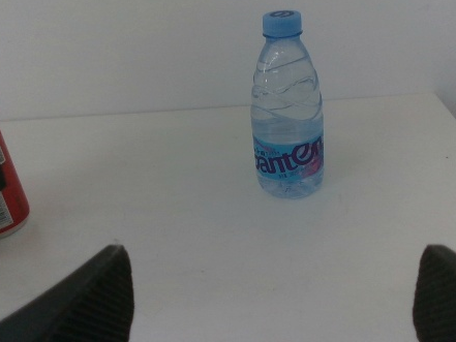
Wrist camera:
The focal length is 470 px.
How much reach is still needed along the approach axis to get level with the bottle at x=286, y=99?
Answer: Around 282 mm
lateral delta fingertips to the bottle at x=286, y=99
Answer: 24 mm to the right
